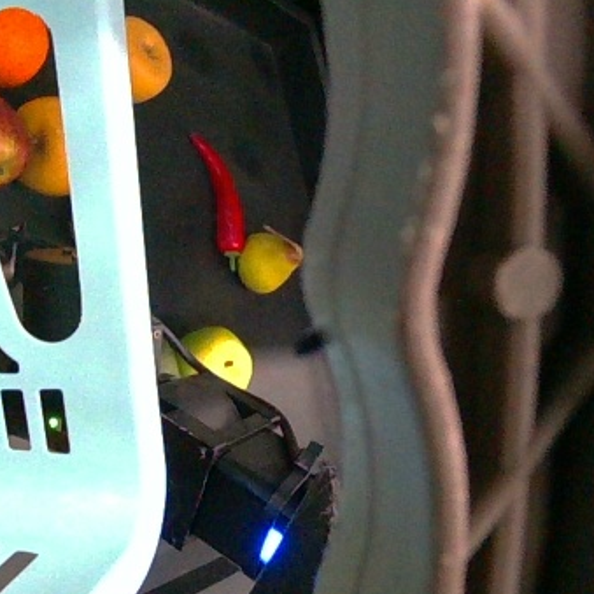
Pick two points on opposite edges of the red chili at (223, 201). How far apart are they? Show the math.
Physical size ≈ 13.2 cm
Opposite edges: (209, 142), (236, 253)
Size in the image = √((236 - 209)² + (253 - 142)²) = 114 px
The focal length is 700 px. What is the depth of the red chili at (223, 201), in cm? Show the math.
Distance from the camera = focal length × physical size / size in the image = 700 × 13.2 / 114 = 81.1 cm
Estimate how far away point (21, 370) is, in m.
0.232
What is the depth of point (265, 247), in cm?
78.7
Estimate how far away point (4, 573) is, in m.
0.214
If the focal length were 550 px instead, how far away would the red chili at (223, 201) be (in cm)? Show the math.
Distance from the camera = focal length × physical size / size in the image = 550 × 13.2 / 114 = 63.7 cm
